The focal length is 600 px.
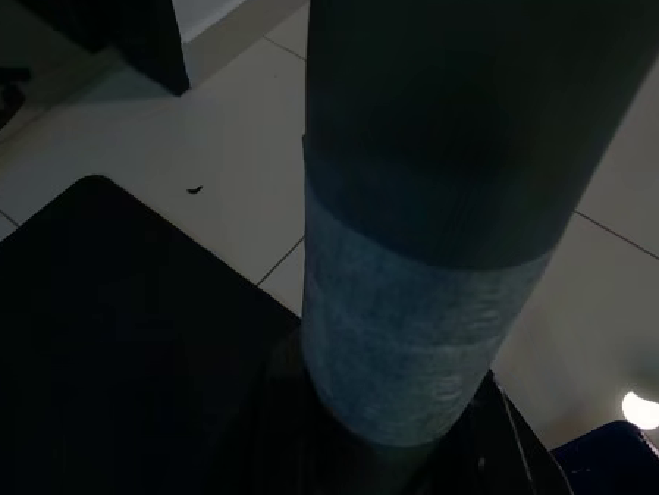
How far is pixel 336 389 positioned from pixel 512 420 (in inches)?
0.94

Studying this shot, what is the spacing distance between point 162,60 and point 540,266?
89.6cm

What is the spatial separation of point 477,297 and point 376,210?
1.3 centimetres

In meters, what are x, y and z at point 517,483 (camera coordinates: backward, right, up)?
(-0.064, 0.021, -0.027)

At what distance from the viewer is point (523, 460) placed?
67mm

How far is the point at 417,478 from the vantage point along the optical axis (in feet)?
0.25

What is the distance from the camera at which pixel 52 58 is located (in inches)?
36.55

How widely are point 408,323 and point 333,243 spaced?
0.42 inches

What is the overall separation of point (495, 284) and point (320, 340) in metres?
0.02

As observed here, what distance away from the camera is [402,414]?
64 millimetres

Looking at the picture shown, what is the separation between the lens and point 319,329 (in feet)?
0.20

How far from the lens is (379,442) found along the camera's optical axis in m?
0.07

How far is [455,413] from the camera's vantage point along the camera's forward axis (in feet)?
0.22

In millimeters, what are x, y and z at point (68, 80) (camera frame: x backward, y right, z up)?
(-909, -396, 253)

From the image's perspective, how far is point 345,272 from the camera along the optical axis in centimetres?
5.6

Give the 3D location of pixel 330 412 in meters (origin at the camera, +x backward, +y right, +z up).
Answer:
(-0.068, 0.000, -0.019)

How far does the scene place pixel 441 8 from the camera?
0.144ft
